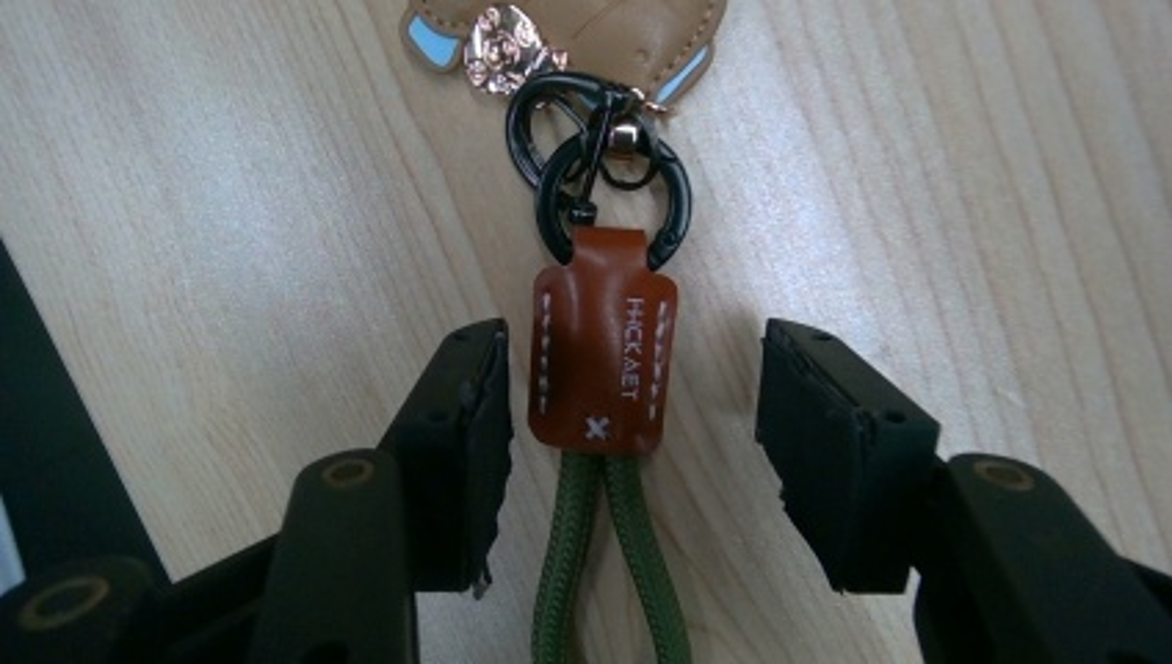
(1) Estimate depth: the tan leather charm located at (603, 300). Report lengths in centimeters.
Solution: 10 centimetres
(2) Does the width of the tan leather charm located at (603, 300) exceed 3.6 centimetres? Answer yes or no.
Solution: no
(3) Looking at this picture, how long is the tan leather charm located at (603, 300)? Report lengths in centimeters.
Solution: 4 centimetres
